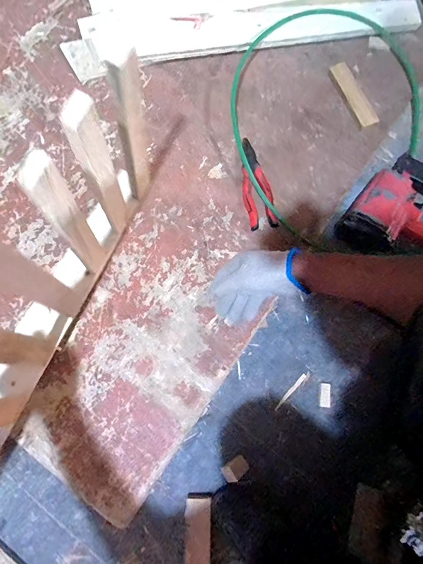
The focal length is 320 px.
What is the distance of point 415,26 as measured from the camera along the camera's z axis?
0.728 metres

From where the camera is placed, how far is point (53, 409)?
53.3 cm

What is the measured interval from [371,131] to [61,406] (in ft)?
2.614

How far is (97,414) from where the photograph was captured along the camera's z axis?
0.535m

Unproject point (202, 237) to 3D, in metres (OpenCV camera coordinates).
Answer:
(-0.018, -0.084, 0.610)

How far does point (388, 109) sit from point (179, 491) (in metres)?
0.838

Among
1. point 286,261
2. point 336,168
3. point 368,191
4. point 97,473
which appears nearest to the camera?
point 286,261

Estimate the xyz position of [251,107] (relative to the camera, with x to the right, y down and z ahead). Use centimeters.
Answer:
(8.3, -36.8, 67.8)

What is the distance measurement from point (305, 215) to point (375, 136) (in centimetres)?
23.8

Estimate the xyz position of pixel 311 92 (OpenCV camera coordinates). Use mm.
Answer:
(211, -402, 688)

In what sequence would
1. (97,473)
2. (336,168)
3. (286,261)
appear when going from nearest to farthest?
(286,261), (97,473), (336,168)

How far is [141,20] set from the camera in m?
0.698

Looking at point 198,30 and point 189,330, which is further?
point 198,30

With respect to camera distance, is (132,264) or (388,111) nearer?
(132,264)

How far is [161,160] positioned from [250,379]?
46.6cm

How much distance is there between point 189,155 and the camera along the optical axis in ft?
2.152

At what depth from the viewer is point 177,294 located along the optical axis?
585 millimetres

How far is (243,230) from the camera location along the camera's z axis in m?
0.615

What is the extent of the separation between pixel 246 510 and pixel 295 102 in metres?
0.777

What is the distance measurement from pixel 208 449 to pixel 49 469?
0.265 meters

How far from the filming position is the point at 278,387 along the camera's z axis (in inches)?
22.43

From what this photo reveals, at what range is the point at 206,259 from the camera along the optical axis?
60.0 cm

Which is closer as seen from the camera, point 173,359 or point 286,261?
point 286,261
